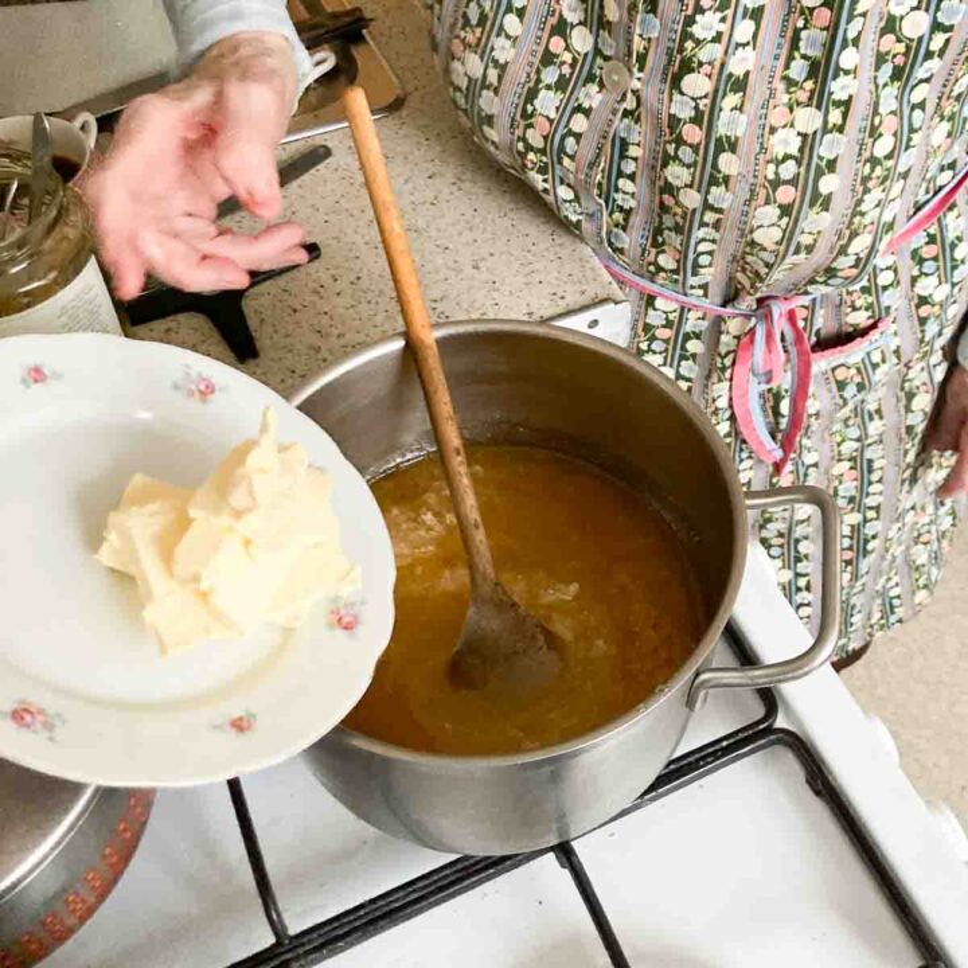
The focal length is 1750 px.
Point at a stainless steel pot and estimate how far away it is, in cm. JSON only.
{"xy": [619, 444], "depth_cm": 85.2}
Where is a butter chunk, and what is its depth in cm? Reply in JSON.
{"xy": [230, 545], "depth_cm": 64.2}
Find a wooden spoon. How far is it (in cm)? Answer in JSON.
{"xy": [494, 612], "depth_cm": 78.0}
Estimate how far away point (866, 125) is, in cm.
85.5
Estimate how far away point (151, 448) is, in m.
0.710
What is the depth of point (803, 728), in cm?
81.4
